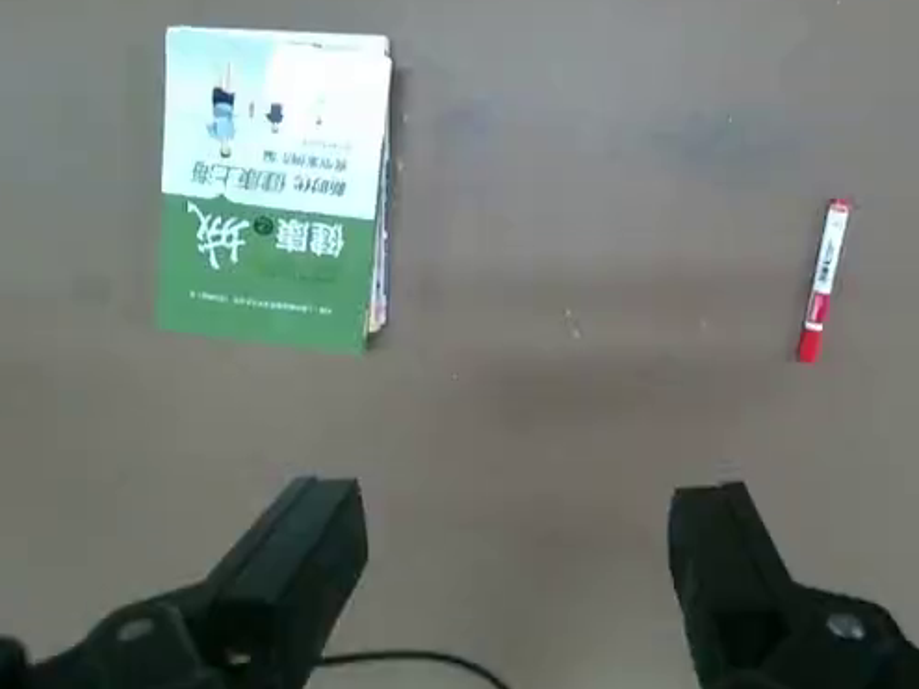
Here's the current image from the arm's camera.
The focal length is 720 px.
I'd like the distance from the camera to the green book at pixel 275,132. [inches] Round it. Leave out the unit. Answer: 22
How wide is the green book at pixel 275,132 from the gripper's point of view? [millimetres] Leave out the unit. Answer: 177
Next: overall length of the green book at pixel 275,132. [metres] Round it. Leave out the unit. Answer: 0.25
